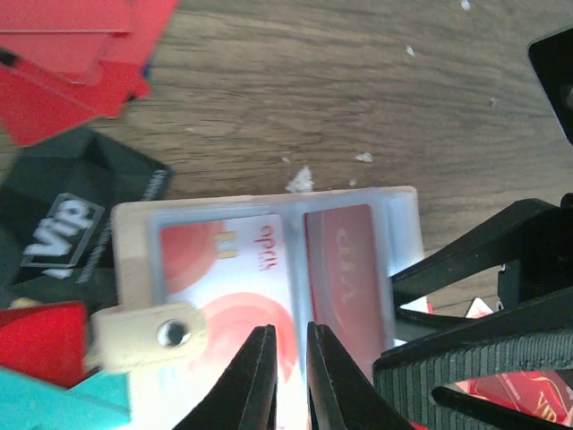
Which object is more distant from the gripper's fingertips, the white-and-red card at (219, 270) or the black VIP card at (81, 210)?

the black VIP card

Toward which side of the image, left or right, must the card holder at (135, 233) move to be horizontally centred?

right

